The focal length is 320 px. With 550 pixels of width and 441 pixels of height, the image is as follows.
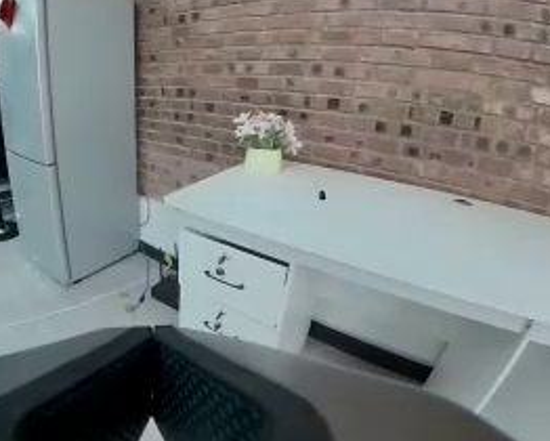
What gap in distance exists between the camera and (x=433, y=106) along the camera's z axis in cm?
105.4

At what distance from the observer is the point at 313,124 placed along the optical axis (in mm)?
1244

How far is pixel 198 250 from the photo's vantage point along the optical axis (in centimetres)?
86.0

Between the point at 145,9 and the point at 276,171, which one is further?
the point at 145,9

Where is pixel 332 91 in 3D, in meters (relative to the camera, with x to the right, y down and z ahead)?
(0.232, -0.466, 1.168)

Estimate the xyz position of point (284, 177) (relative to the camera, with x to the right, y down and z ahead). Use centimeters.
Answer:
(3.4, -14.3, 109.5)

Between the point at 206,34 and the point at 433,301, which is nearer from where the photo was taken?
the point at 433,301

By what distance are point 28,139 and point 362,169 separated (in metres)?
1.458

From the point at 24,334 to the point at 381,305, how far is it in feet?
4.912

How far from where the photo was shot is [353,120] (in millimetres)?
1180

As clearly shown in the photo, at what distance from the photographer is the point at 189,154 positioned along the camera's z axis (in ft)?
5.065

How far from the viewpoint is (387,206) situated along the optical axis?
0.956 metres

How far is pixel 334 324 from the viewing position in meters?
1.444

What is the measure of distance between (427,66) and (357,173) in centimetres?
44.3

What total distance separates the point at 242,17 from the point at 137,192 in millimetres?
1176

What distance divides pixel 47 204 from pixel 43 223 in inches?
5.99

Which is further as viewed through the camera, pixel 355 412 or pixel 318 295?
pixel 318 295

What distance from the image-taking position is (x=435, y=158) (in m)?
1.113

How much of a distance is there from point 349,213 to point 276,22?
80.9cm

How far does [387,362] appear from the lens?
1.384 metres

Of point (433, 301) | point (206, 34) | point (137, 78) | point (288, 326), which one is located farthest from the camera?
point (137, 78)

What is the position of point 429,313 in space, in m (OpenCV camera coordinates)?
(0.578, 0.344, 1.217)

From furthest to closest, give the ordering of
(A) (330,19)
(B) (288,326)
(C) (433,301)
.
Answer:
(A) (330,19) > (B) (288,326) > (C) (433,301)
